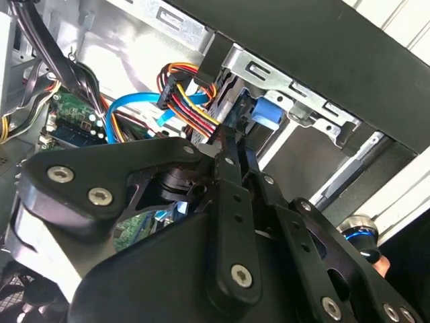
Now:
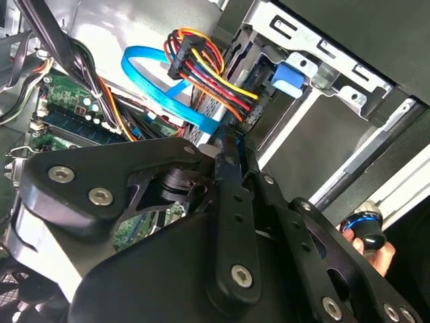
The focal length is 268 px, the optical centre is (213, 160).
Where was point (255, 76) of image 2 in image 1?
[240, 106]
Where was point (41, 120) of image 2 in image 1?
[49, 135]
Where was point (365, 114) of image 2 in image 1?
[340, 142]
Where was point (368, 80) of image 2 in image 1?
[338, 116]
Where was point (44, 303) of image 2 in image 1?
[47, 306]
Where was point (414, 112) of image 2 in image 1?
[382, 144]
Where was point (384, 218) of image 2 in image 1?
[380, 233]
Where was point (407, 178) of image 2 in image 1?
[402, 194]
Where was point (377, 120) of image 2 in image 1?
[349, 151]
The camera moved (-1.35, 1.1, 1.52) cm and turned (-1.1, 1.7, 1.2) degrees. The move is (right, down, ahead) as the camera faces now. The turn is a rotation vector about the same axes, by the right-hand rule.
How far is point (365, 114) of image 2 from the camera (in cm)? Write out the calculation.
Same point in image 1: (340, 142)
Lens distortion: small
Without the rotation = (340, 142) rotated by (1.1, -1.7, -1.2) degrees = (330, 135)
Shift in x = 330 - 365 = -35 px
Pixels from centre = 330 - 213 = 117 px
Depth = (focal length * move right - pixels from centre * move ahead) / shift = (268 * (-1.35) - 117 * 1.52) / (-35) = (-361.8 - 177.84) / (-35) = -539.64 / (-35) = 15.4 cm
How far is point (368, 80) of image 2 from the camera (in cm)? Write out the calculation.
Same point in image 1: (338, 116)
Lens distortion: small
Without the rotation = (338, 116) rotated by (1.1, -1.7, -1.2) degrees = (328, 109)
Shift in x = 328 - 368 = -40 px
Pixels from centre = 328 - 213 = 115 px
Depth = (focal length * move right - pixels from centre * move ahead) / shift = (268 * (-1.35) - 115 * 1.52) / (-40) = (-361.8 - 174.8) / (-40) = -536.6 / (-40) = 13.4 cm
